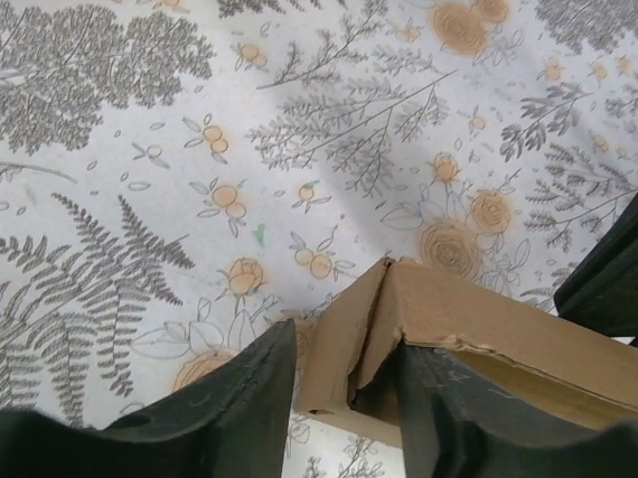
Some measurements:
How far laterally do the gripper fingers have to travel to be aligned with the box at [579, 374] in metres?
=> From here, 0.07 m to the right.
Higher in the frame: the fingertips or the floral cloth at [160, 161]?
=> In the frame, the floral cloth at [160, 161] appears higher than the fingertips.
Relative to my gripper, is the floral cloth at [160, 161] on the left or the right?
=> Pretty sure it's left.
